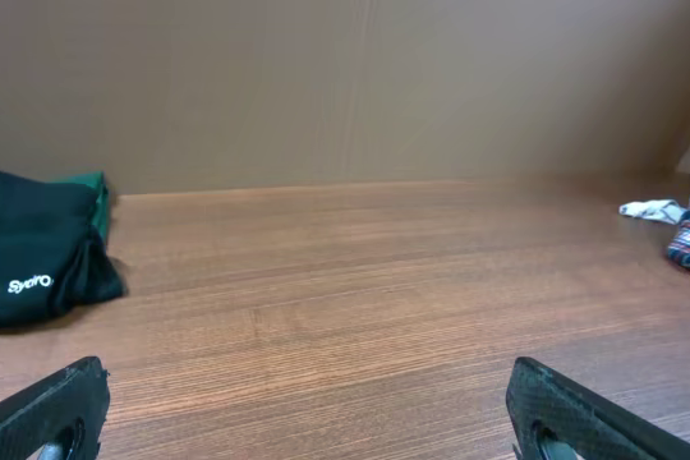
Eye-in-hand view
Question: What's the camera depth reading for the dark cloth seen at [5, 262]?
Answer: 34.9 centimetres

Question: how far is the dark cloth seen at [5, 262] off the gripper centerline, left or right?
Answer: 26.0 centimetres to the left

